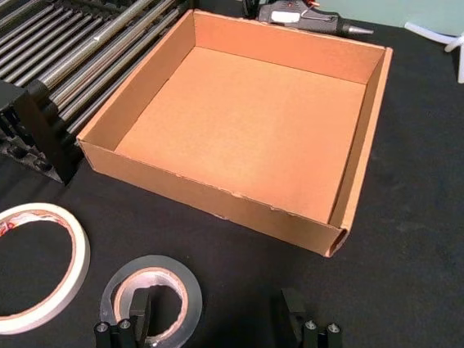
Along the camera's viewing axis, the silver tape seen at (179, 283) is 20 centimeters out.
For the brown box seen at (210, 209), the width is 20 centimeters.
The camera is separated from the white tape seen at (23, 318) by 20 centimeters.
